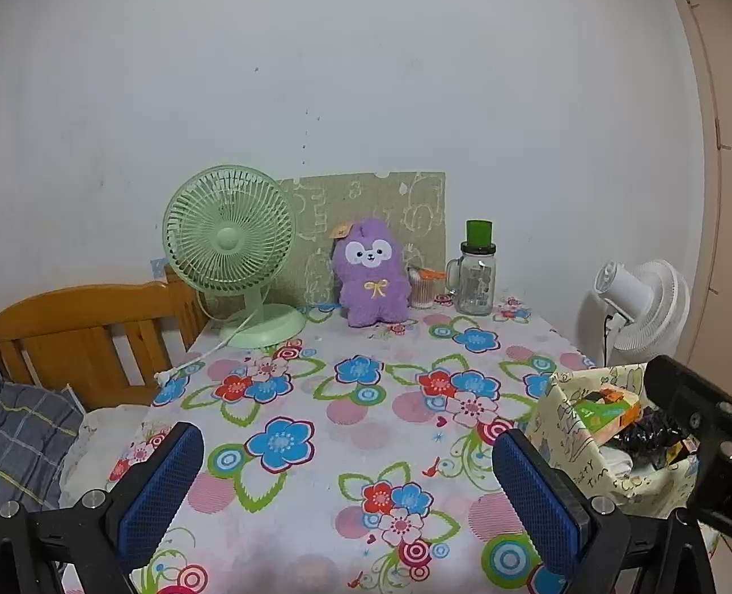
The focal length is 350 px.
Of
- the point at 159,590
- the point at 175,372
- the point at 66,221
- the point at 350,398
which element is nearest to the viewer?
the point at 159,590

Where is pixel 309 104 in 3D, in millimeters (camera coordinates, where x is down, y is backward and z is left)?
(-405, -643, 111)

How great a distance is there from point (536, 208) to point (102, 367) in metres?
1.20

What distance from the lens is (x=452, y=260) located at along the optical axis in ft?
2.49

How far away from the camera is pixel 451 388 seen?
46.4 centimetres

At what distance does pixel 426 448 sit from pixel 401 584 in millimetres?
168

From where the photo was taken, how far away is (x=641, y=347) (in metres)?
0.66

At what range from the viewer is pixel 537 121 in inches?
27.41

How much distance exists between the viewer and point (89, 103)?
539 mm

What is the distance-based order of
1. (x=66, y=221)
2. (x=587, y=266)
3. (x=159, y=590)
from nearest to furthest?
(x=159, y=590) → (x=66, y=221) → (x=587, y=266)

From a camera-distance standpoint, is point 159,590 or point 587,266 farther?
point 587,266

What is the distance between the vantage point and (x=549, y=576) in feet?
0.62

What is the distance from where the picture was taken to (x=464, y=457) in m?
0.34

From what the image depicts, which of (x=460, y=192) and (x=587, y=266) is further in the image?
(x=587, y=266)

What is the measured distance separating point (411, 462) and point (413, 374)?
0.17 meters

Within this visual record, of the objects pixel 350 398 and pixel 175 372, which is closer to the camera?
pixel 350 398

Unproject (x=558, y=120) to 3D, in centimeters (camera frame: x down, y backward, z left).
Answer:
(-45.0, -69.8, -48.5)

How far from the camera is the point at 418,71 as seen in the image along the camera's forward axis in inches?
25.15

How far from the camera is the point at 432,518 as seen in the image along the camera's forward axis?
271mm

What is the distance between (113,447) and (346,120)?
0.77 metres

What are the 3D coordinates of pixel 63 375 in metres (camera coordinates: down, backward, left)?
(0.205, -0.705, 0.868)

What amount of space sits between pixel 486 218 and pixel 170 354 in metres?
0.84

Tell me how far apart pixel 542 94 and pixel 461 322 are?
607 millimetres
